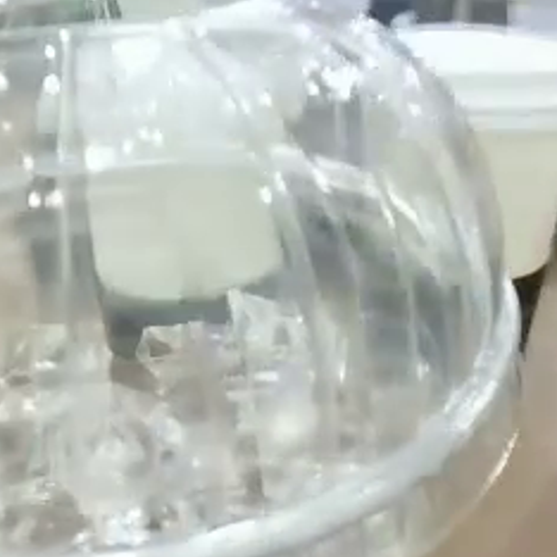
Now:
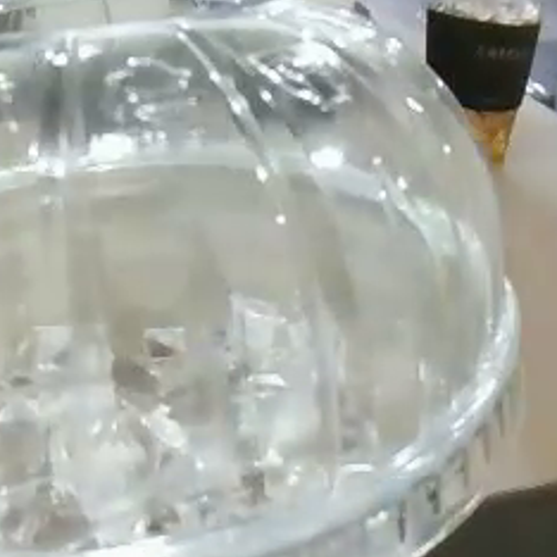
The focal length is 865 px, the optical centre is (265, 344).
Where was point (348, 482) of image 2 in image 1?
moved
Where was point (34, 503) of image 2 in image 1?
moved
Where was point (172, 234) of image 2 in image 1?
moved
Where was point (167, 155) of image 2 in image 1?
moved
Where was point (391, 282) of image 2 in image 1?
moved
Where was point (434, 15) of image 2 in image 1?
out of view
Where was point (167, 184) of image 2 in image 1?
moved
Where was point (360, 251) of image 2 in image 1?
moved
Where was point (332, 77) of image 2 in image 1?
moved
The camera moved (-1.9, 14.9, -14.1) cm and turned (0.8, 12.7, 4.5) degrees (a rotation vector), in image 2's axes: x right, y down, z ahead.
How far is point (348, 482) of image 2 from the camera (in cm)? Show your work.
Same point in image 1: it moved, so can't triangulate
Depth ~ 8.0 cm
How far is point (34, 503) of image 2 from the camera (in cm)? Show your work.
Same point in image 1: it moved, so can't triangulate
Depth ~ 7.4 cm
